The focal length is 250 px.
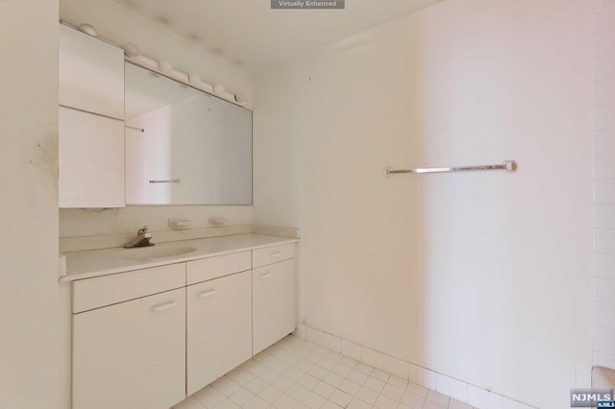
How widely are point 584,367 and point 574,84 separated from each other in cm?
120

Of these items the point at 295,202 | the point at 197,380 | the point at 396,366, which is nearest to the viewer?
the point at 197,380

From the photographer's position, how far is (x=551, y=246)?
1099mm

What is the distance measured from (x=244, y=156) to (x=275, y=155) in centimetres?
30

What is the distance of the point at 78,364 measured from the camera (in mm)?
912

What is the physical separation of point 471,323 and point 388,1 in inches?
70.6

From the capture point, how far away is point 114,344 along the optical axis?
1.00 meters

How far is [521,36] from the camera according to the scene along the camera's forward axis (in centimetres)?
115

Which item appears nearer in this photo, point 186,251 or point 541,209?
point 541,209

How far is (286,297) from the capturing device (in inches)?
72.4

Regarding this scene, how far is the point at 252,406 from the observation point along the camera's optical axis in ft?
4.15

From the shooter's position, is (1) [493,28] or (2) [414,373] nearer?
(1) [493,28]

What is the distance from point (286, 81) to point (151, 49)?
0.94m

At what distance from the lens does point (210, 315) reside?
4.38ft

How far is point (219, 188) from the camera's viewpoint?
6.50 ft

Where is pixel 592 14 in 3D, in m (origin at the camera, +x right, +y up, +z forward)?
(1.18, 0.78, 1.01)

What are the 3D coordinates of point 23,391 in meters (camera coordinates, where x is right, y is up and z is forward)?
(-0.69, -0.45, 0.60)

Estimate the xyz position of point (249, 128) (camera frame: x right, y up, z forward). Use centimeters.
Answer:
(-52, 69, 221)

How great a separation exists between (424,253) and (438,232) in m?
0.15

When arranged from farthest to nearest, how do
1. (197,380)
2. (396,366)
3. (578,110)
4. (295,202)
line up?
(295,202), (396,366), (197,380), (578,110)

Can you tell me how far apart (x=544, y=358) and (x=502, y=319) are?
200 millimetres

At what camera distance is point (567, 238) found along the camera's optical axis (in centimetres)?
107

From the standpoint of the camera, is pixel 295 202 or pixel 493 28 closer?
pixel 493 28
